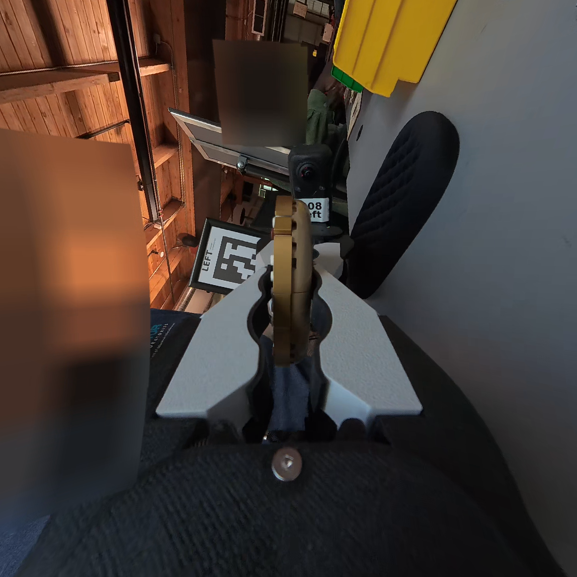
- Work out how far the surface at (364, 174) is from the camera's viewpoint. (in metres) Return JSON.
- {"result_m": 0.436}
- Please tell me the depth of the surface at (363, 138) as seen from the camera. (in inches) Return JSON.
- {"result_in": 20.8}
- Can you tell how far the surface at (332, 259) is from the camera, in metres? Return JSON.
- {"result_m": 0.208}
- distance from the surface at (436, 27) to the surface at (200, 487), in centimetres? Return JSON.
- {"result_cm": 39.9}
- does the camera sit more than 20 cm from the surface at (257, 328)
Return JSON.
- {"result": false}
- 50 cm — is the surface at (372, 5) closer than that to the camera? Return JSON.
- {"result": true}
